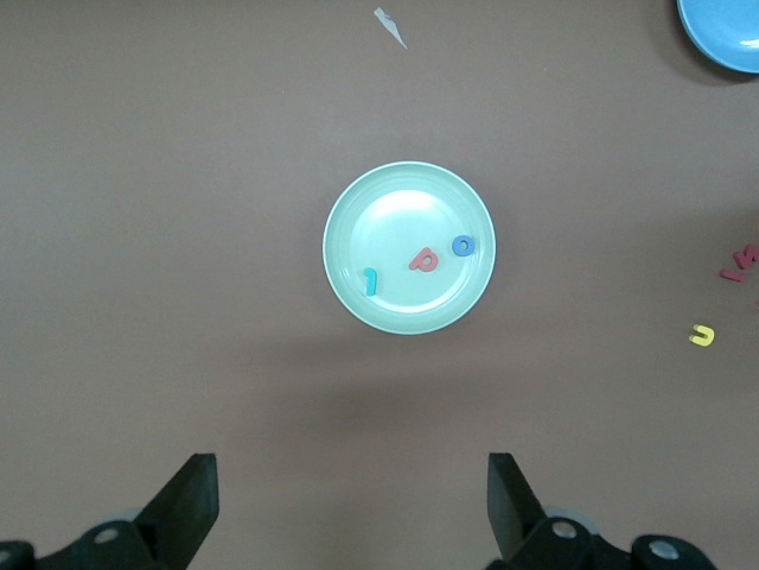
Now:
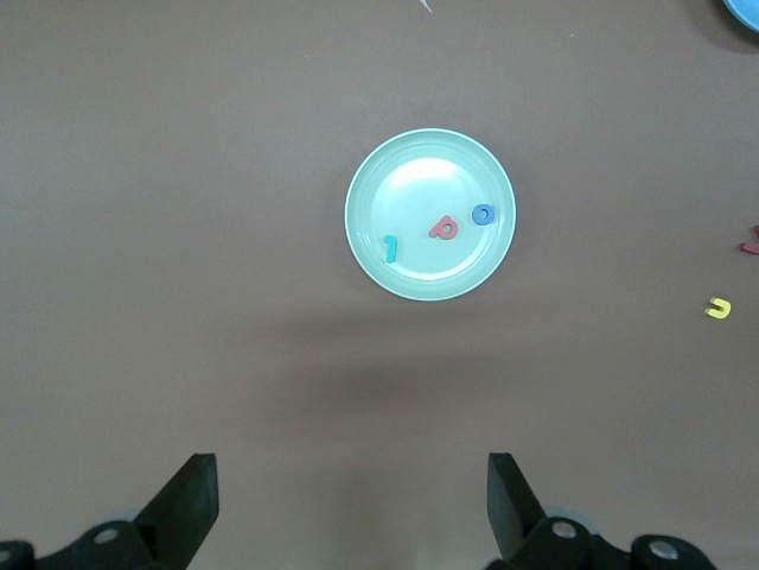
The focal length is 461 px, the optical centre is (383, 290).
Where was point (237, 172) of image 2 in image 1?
[214, 207]
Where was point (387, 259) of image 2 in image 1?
[367, 292]
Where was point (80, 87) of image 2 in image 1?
[54, 124]
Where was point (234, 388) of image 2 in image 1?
[212, 427]
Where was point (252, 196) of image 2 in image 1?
[229, 231]
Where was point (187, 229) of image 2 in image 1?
[164, 265]
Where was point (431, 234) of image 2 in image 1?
[411, 266]
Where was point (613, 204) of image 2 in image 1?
[593, 233]
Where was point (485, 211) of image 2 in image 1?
[465, 243]
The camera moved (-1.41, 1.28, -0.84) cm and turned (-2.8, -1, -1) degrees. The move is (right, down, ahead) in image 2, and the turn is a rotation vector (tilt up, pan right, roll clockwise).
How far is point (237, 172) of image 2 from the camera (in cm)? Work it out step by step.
Same point in image 1: (214, 207)
Lens distortion: small
Without the rotation = (214, 207) rotated by (2.8, 1, 1) degrees = (223, 181)
Shift in x = 223 - 237 = -14 px
Pixels from centre = 223 - 383 = -160 px
Depth = (focal length * move right - pixels from centre * move ahead) / shift = (461 * (-1.41) - (-160) * (-0.84)) / (-14) = (-650.01 - 134.4) / (-14) = -784.41 / (-14) = 56.0 cm
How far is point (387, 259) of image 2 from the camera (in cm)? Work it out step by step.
Same point in image 1: (367, 292)
Lens distortion: small
Without the rotation = (367, 292) rotated by (2.8, 1, 1) degrees = (375, 269)
Shift in x = 375 - 387 = -12 px
Pixels from centre = 375 - 383 = -8 px
Depth = (focal length * move right - pixels from centre * move ahead) / shift = (461 * (-1.41) - (-8) * (-0.84)) / (-12) = (-650.01 - 6.72) / (-12) = -656.73 / (-12) = 54.7 cm
